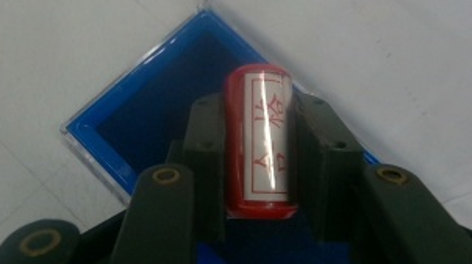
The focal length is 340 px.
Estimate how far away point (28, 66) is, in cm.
16.1
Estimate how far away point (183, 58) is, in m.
0.15
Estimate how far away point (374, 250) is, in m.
0.07
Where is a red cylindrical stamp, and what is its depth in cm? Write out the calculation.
Pixel: (258, 83)
Edges: (257, 64), (262, 217)
Apparent size = √((262 - 257)² + (217 - 64)²) = 153 px
True size ≈ 4.2 cm
Distance = focal length × true size / apparent size = 340 × 4.2 / 153 = 9.3 cm
